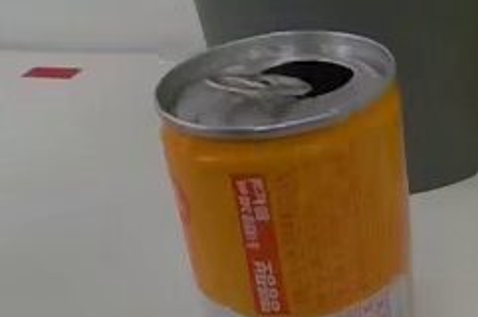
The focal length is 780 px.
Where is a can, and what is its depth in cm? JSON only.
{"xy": [288, 187], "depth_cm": 14.7}
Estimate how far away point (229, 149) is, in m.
0.145
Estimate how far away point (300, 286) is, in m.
0.157
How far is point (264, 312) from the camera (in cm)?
16.1
